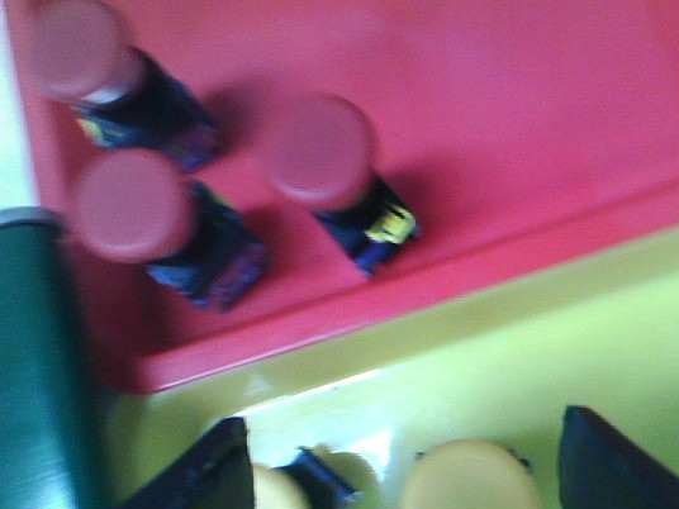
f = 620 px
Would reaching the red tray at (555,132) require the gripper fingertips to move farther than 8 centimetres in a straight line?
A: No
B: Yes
B: Yes
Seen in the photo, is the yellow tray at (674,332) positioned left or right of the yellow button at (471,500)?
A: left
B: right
B: right
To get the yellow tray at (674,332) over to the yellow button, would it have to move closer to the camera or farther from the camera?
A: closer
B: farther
A: closer
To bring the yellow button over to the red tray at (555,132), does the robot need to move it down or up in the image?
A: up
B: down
A: up
